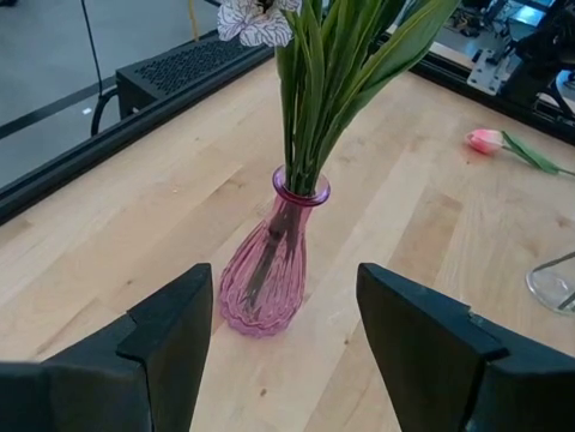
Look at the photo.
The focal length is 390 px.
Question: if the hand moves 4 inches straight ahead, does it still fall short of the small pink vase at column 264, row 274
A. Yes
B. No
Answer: A.

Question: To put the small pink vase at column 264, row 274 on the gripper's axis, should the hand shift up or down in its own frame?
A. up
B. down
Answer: B.

